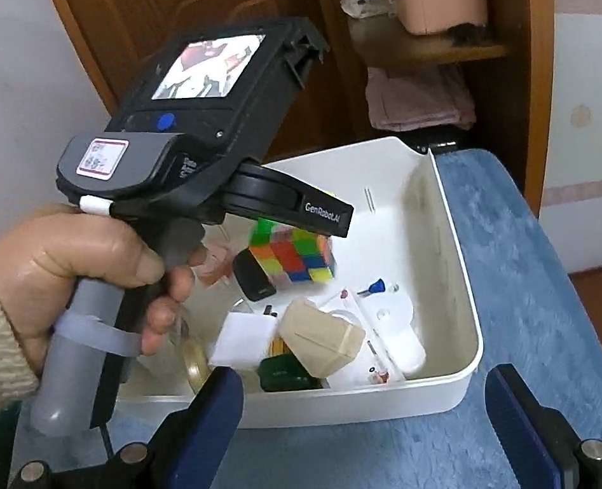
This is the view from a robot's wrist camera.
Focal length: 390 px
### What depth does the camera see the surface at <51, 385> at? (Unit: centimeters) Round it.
The surface at <51, 385> sits about 13 centimeters away.

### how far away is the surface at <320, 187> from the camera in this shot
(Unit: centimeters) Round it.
I'd say 40 centimeters.

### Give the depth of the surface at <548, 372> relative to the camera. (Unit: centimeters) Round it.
24 centimeters, roughly.

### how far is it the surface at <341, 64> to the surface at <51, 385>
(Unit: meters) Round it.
About 1.22 meters, straight-line.

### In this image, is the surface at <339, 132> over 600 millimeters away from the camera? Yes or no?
Yes

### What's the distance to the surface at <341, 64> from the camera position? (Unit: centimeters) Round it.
Roughly 115 centimeters.

